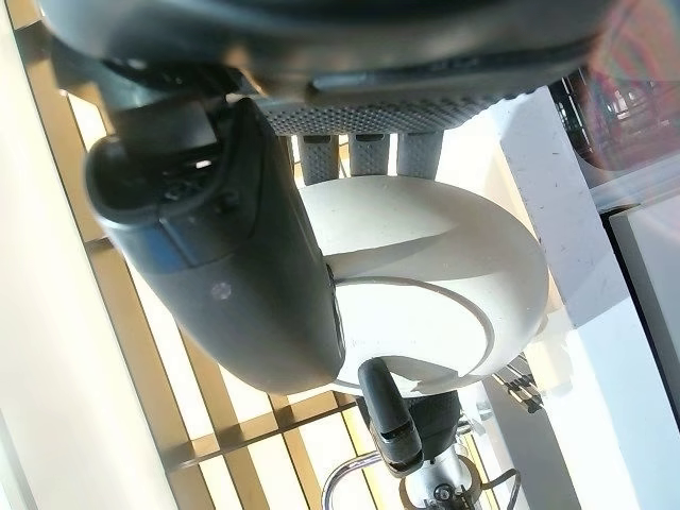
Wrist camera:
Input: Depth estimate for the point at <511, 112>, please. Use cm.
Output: 20.9 cm.
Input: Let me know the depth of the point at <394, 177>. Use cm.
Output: 12.3 cm.
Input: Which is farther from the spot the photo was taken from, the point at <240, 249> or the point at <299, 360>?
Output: The point at <299, 360>.
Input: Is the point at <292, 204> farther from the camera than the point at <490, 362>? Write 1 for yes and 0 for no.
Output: 0
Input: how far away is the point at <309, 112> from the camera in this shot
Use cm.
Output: 7.0 cm.
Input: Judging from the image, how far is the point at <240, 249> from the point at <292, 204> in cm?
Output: 1.4 cm.
